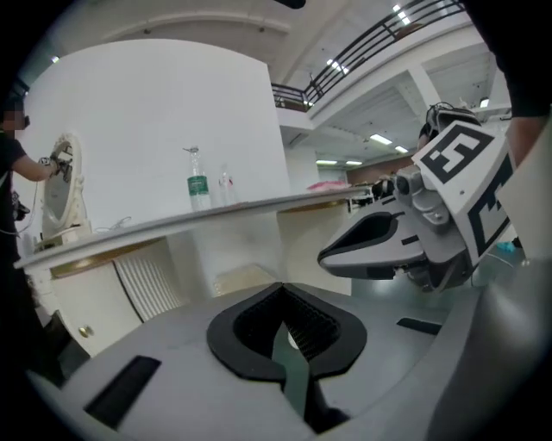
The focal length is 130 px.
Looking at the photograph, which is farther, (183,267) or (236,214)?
(183,267)

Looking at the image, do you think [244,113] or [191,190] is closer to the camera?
[191,190]

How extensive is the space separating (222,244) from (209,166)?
16.70 inches

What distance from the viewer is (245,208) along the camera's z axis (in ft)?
0.702

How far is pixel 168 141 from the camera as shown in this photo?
463mm

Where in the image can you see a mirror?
[58,186]

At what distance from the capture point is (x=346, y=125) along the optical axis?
2.716 meters

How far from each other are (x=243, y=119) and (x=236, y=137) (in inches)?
5.91

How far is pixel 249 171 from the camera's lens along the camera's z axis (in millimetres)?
704

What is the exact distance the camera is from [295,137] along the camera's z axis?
2.992m

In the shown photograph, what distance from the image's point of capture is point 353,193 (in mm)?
327

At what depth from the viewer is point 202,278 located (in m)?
0.642

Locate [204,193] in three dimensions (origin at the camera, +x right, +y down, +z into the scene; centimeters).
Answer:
(-31.4, -11.2, 50.7)

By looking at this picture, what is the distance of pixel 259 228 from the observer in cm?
81.3

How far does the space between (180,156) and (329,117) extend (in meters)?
2.786

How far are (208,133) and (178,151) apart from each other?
0.180 metres

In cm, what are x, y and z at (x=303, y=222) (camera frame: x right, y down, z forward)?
(7.8, 1.0, 40.7)
